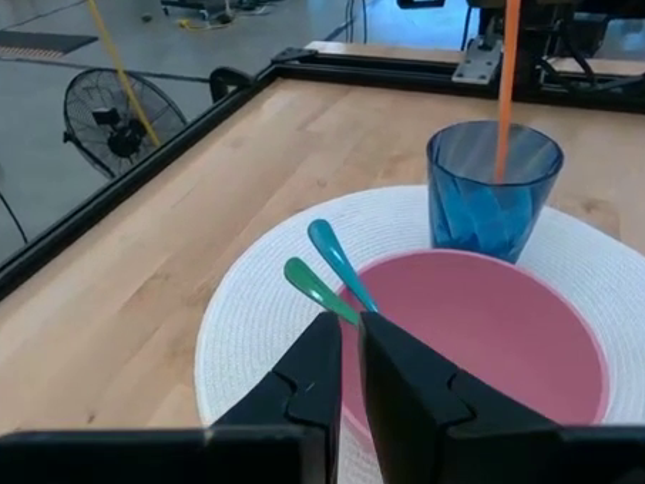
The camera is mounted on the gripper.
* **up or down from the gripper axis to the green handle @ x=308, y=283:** down
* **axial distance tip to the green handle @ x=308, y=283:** 15.1 cm
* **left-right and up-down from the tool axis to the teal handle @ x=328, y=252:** right by 0.6 cm, down by 4.6 cm
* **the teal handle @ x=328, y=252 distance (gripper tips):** 17.9 cm
